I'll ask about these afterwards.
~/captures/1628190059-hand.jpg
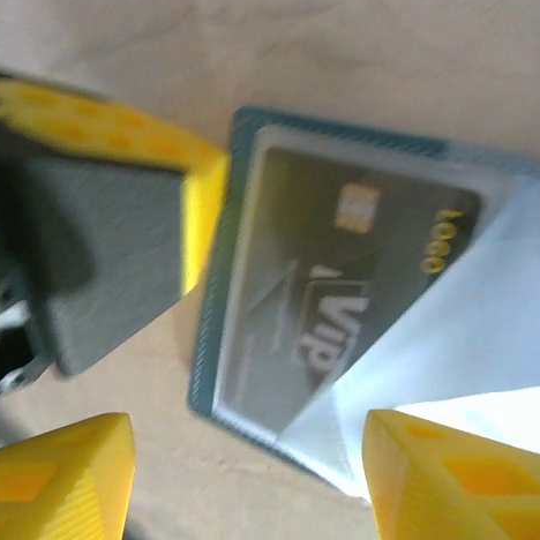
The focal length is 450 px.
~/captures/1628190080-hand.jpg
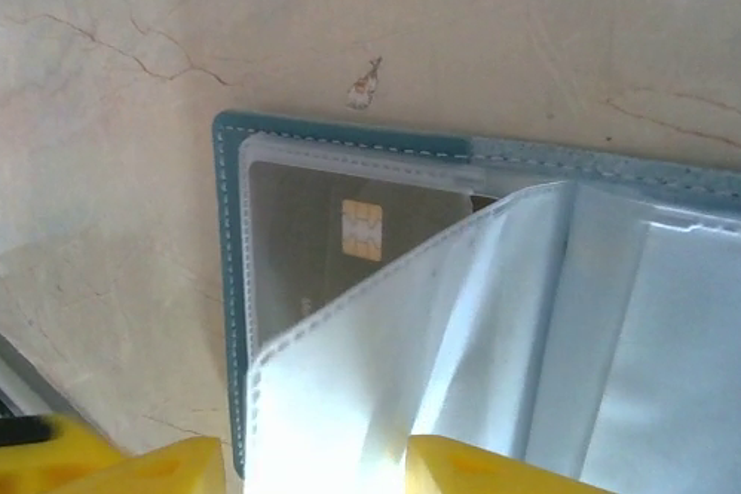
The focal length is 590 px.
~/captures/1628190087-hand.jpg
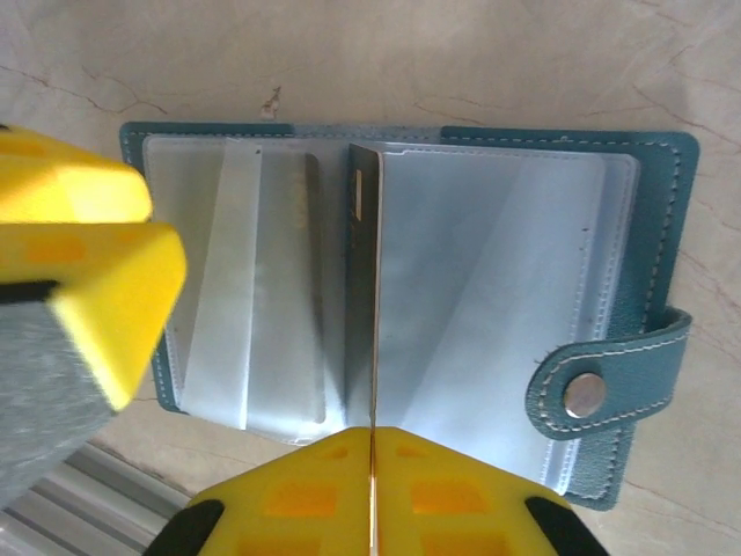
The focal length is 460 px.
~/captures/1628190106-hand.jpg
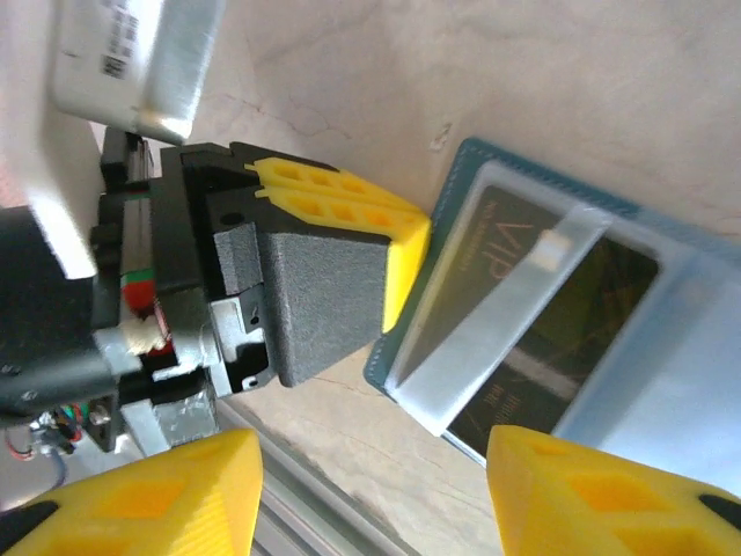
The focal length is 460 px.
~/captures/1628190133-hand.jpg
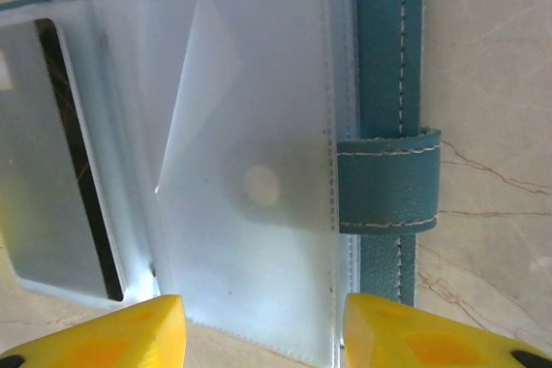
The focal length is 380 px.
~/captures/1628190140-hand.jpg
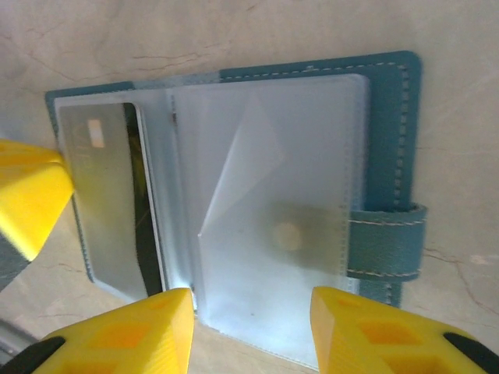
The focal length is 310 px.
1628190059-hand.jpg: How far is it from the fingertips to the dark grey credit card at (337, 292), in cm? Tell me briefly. Something like 5.2 cm.
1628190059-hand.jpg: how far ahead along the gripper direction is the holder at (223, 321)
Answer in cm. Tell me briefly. The holder at (223, 321): 5.9 cm.
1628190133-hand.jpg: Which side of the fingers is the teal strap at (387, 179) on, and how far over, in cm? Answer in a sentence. My estimate is 2.6 cm right.
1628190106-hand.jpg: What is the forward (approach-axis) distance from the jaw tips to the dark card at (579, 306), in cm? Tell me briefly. Something like 4.7 cm.
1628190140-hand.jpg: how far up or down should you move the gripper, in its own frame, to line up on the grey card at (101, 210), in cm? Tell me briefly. Target offset 0.3 cm up.
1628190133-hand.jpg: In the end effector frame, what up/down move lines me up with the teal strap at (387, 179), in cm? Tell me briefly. 3.5 cm up in the wrist view.
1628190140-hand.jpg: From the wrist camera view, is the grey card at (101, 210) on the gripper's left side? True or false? true
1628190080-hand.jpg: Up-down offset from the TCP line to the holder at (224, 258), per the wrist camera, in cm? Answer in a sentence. The holder at (224, 258) is 0.6 cm up.
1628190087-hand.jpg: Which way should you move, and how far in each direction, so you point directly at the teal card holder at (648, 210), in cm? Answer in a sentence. I'd say 6.7 cm right and 3.9 cm up.
